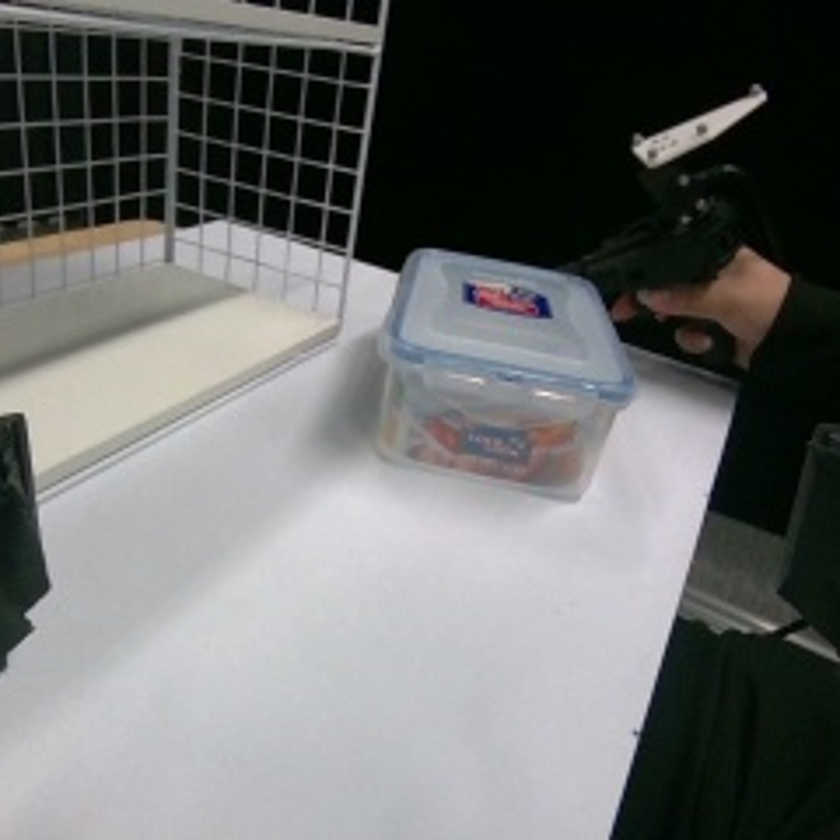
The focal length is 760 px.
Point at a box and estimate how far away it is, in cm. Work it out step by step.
Position in the image: (502, 348)
Opposite edges: (383, 345), (629, 401)
Size in pixels = sqrt((629 - 383)**2 + (401 - 345)**2) = 252 px
Physical size ~ 11.7 cm
Distance = focal length * physical size / size in pixels = 760 * 11.7 / 252 = 35.3 cm
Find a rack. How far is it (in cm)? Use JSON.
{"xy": [124, 267], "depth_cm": 57.8}
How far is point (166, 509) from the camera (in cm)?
33.1
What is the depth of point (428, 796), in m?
0.225
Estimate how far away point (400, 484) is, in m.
0.378
